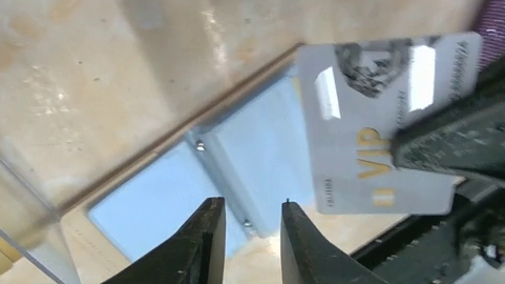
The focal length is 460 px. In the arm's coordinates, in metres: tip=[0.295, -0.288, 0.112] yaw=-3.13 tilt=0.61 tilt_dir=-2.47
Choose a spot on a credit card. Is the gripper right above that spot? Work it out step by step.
Credit card: at (377, 83)
Going straight down, the gripper lands at: (153, 109)
Error right in the picture ≈ 0.044 m
Error up in the picture ≈ 0.038 m
Picture right, in the arm's axes = (cos(yaw), sin(yaw)) = (cos(-3.13), sin(-3.13)) = (-1.000, -0.012)
Picture up, in the arm's axes = (-sin(yaw), cos(yaw)) = (0.012, -1.000)
Move = error right × picture right + error up × picture up = 0.044 × (-1.000, -0.012) + 0.038 × (0.012, -1.000) = (-0.044, -0.039) m
Goal = tip + move = (0.295, -0.288) + (-0.044, -0.039) = (0.251, -0.327) m
Distance to move = √((-0.044)² + (-0.039)²) = 0.059 m
Lined up (within 0.02 m)? 0.059 ≥ 0.02, so no
